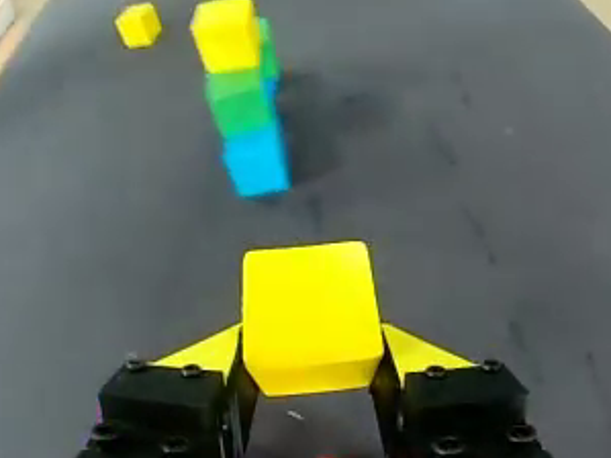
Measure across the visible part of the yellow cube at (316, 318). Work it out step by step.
True size ≈ 3.2 cm
Edge pixels: (242, 325), (378, 313)
Size in the image = sqrt((378 - 242)^2 + (325 - 313)^2) = 137 px
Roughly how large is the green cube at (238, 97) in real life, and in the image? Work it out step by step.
True size ≈ 3.5 cm
Edge pixels: (231, 74), (249, 132)
Size in the image = sqrt((249 - 231)^2 + (132 - 74)^2) = 61 px
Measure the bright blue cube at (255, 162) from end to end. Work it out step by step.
True size ≈ 3.6 cm
Edge pixels: (250, 134), (262, 194)
Size in the image = sqrt((262 - 250)^2 + (194 - 134)^2) = 61 px
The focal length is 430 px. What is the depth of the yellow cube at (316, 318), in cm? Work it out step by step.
Distance = focal length * true size / size in the image = 430 * 3.2 / 137 = 10.0 cm
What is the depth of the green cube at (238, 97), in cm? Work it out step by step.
Distance = focal length * true size / size in the image = 430 * 3.5 / 61 = 24.7 cm
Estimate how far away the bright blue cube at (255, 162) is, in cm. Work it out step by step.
Distance = focal length * true size / size in the image = 430 * 3.6 / 61 = 25.4 cm
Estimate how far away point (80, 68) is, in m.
0.385
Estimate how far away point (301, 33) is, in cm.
36.2
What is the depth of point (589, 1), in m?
1.765
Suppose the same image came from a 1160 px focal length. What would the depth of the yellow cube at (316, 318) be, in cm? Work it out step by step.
Distance = focal length * true size / size in the image = 1160 * 3.2 / 137 = 27.1 cm
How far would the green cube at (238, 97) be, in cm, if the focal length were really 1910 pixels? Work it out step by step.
Distance = focal length * true size / size in the image = 1910 * 3.5 / 61 = 109.6 cm
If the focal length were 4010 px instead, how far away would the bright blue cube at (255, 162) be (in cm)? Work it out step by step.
Distance = focal length * true size / size in the image = 4010 * 3.6 / 61 = 236.7 cm
